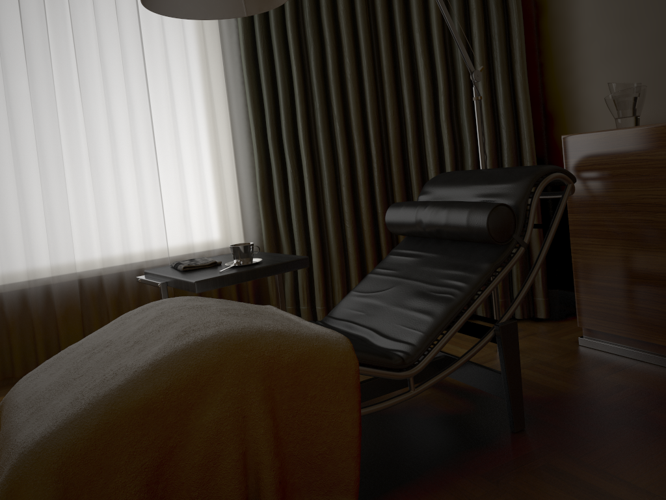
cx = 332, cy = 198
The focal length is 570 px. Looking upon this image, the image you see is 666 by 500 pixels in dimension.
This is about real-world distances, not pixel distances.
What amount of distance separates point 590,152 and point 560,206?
51 cm

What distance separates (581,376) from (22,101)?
2.74m

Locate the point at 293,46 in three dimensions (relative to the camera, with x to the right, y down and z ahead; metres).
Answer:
(-0.21, -0.81, 3.08)

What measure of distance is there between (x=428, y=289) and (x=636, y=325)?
3.08 ft

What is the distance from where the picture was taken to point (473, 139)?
2.89 metres

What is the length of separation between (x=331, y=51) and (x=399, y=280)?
1.51 metres

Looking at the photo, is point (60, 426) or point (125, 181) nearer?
point (60, 426)

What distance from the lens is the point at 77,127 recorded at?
2872 millimetres

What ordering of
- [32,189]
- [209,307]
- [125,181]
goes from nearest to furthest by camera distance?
1. [209,307]
2. [32,189]
3. [125,181]

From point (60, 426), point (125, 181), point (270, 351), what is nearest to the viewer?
point (60, 426)

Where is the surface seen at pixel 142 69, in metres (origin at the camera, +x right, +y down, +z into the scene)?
(-1.00, -0.67, 3.01)

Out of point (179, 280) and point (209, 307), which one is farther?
point (179, 280)

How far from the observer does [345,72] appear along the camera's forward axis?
10.0 feet

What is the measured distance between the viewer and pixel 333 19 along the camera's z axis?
306 centimetres

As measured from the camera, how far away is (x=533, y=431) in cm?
175

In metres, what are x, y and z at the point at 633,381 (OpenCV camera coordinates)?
(1.07, 0.65, 2.04)

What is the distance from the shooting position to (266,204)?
10.6ft

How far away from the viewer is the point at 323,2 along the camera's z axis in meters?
3.03

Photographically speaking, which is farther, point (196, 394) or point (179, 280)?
point (179, 280)

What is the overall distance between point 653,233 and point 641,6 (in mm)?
1042

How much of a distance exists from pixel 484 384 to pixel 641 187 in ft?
3.10

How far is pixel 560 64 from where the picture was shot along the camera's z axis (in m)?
2.87

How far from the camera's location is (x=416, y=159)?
9.95 ft
